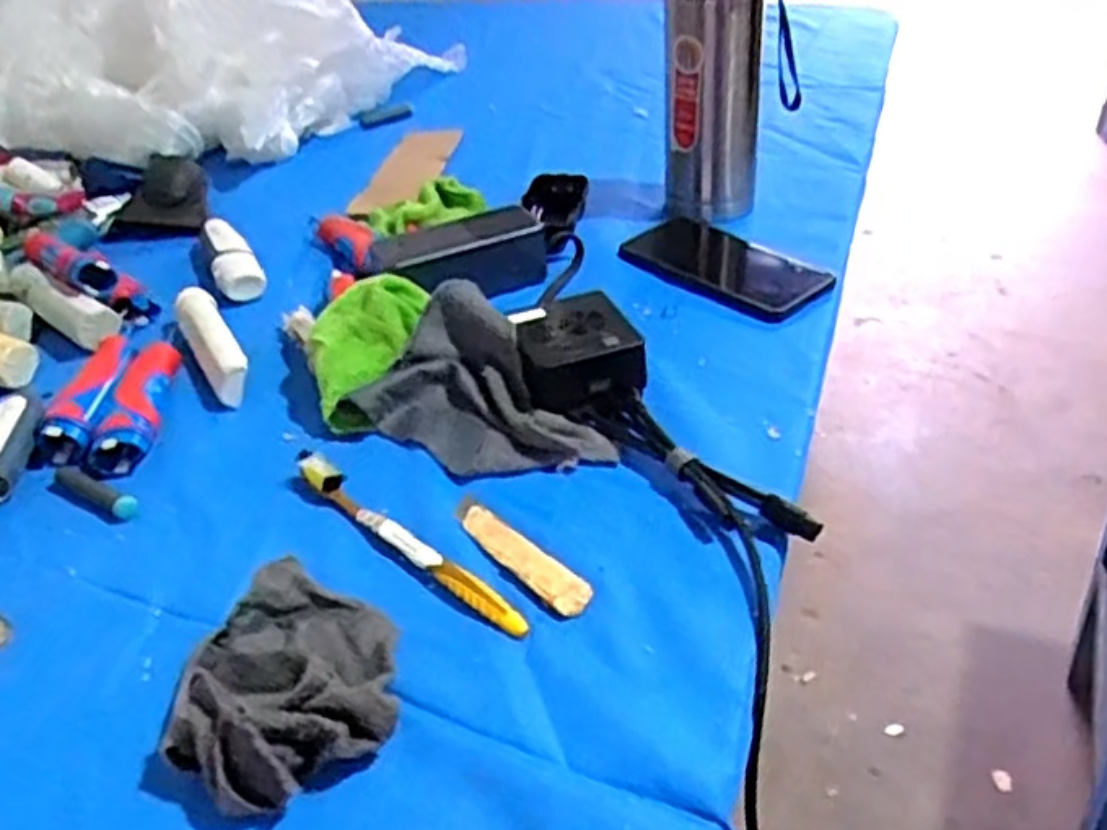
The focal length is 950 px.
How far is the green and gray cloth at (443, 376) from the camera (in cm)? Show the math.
Opposite edges: (308, 345), (619, 456)
True span across the view ≈ 20.9 cm
Span in pixels = √((619 - 308)² + (456 - 345)²) = 330 px
Distance = focal length × true span / span in pixels = 950 × 20.9 / 330 = 60.2 cm
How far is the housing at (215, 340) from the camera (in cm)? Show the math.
Opposite edges: (181, 290), (242, 401)
True span across the view ≈ 9.1 cm
Span in pixels = √((242 - 181)² + (401 - 290)²) = 127 px
Distance = focal length × true span / span in pixels = 950 × 9.1 / 127 = 68.1 cm
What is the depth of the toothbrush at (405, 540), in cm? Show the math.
Opposite edges: (299, 458), (525, 635)
True span across the view ≈ 15.7 cm
Span in pixels = √((525 - 299)² + (635 - 458)²) = 287 px
Distance = focal length × true span / span in pixels = 950 × 15.7 / 287 = 52.0 cm
